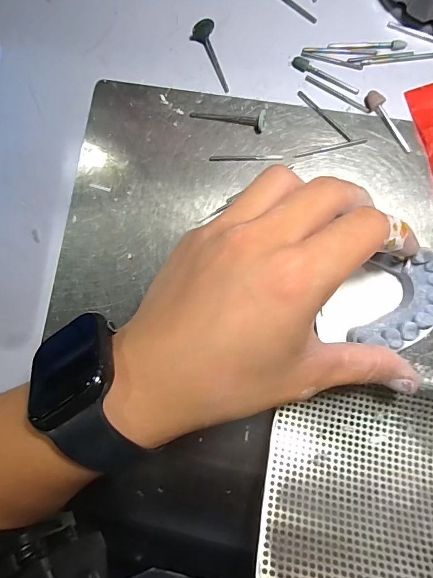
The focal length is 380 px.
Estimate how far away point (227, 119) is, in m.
0.23
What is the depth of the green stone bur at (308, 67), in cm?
22.9
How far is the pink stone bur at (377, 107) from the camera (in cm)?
22.2
